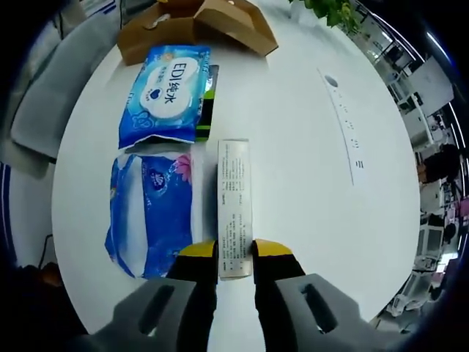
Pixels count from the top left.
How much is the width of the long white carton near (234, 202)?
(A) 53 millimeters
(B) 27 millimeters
(B) 27 millimeters
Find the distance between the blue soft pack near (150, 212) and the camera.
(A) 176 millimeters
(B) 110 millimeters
(B) 110 millimeters
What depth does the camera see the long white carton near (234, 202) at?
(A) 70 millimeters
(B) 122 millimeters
(B) 122 millimeters
